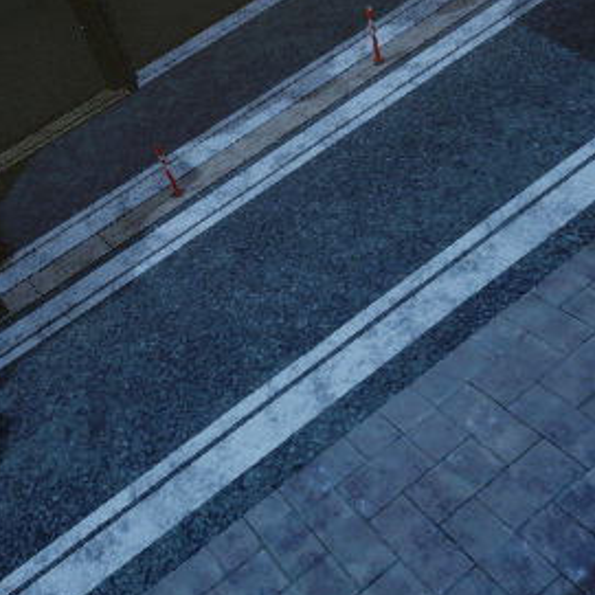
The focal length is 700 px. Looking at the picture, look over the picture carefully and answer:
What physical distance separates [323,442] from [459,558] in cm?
158

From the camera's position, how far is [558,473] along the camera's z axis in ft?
21.4

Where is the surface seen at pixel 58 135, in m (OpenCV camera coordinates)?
(-4.71, -3.21, 13.03)

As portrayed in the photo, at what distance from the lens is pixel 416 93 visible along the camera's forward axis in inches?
430

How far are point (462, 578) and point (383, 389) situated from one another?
1.92 meters

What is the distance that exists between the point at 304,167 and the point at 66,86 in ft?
20.3

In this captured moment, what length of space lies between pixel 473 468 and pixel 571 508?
0.79m

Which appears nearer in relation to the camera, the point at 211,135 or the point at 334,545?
the point at 334,545

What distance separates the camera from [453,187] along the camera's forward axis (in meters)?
9.26

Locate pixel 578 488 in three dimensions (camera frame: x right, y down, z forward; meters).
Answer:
(2.22, 1.52, 6.39)

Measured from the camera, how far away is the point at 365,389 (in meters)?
7.48

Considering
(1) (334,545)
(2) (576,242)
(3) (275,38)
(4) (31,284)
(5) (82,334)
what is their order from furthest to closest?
(3) (275,38) > (4) (31,284) > (5) (82,334) > (2) (576,242) > (1) (334,545)

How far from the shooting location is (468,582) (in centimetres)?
606

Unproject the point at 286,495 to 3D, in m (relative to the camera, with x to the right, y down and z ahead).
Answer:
(-0.15, 1.82, 6.87)

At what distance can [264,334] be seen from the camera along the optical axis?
828 cm

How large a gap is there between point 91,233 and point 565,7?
8.20 metres

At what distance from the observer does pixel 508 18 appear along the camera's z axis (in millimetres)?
11716

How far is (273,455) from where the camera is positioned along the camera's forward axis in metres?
7.18

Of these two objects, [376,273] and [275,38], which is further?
[275,38]

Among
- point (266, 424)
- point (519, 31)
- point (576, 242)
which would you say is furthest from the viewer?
point (519, 31)

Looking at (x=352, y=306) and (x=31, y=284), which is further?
(x=31, y=284)

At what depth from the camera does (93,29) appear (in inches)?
501

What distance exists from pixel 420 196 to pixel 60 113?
8.16 meters
